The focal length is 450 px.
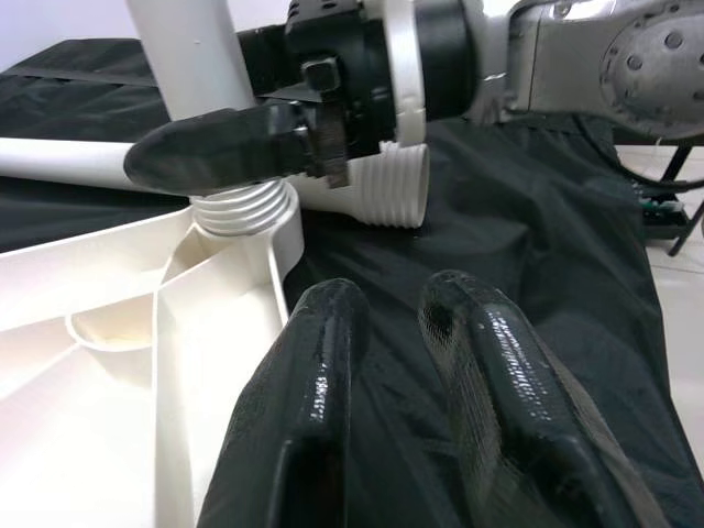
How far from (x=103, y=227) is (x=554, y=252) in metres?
0.282

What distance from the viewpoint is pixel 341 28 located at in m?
0.153

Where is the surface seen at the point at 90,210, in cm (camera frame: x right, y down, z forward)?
(-18.1, -3.5, 30.6)

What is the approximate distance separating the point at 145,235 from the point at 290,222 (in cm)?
8.3

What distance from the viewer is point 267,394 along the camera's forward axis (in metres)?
0.063

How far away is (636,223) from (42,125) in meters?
0.503

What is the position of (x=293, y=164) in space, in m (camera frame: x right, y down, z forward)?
(-0.023, -0.035, 0.162)

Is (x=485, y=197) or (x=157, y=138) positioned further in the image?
(x=485, y=197)

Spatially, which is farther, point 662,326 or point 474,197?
point 474,197

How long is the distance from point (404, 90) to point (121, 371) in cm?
17.3

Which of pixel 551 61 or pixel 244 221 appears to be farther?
pixel 244 221

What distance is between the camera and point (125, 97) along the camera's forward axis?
1.501ft

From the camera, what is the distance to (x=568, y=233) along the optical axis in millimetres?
275

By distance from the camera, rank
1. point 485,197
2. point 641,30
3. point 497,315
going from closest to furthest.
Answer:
point 497,315, point 641,30, point 485,197

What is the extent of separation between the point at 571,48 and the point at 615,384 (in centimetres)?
14.3

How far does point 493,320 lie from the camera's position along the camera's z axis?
0.235ft

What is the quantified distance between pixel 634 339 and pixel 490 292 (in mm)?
175

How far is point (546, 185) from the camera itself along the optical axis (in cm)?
31.0

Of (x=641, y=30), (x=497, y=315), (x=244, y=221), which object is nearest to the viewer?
(x=497, y=315)

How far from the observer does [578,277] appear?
0.816 ft

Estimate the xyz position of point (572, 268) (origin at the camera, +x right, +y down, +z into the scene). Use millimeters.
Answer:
(122, 4, 254)

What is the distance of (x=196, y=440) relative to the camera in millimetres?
181

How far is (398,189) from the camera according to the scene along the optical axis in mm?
247
